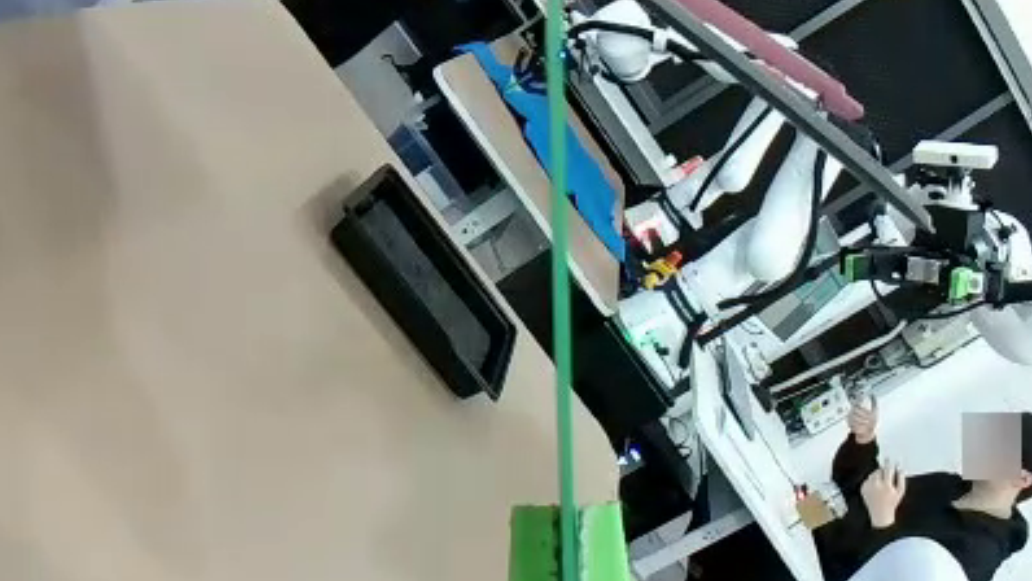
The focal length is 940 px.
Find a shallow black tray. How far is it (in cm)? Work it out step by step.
Location: (413, 273)
Edge pixels: (353, 192), (501, 380)
Size in the image = sqrt((501 - 353)^2 + (380 - 192)^2) = 239 px
Physical size ≈ 18.6 cm
Depth = focal length * physical size / size in the image = 940 * 18.6 / 239 = 73.2 cm
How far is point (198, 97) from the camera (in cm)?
60.9
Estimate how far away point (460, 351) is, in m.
0.70
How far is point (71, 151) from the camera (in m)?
0.45
